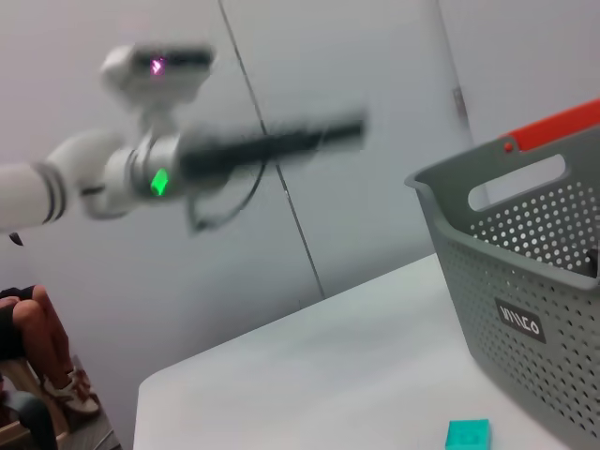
(1) Next, the distance between the point at 334,25 and the point at 91,398. In mm, please. No need to be exact.
Solution: Best guess: 2194 millimetres.
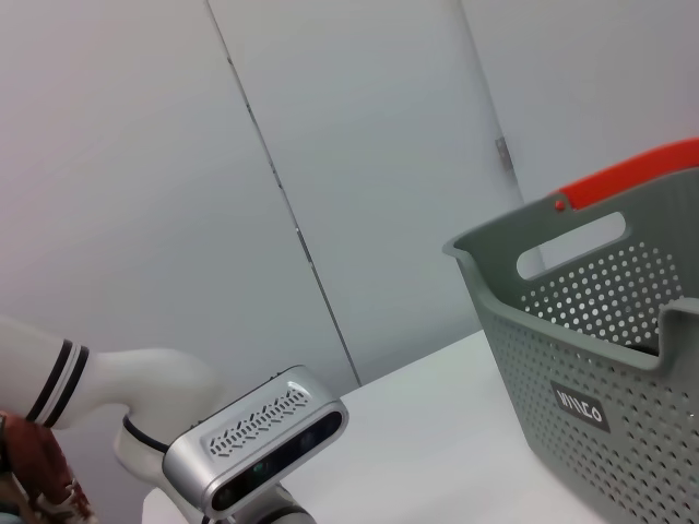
(2) Next, the distance between the point at 95,447 and the point at 97,171. In mm, please. No need to be exact.
Solution: Best guess: 373 millimetres.
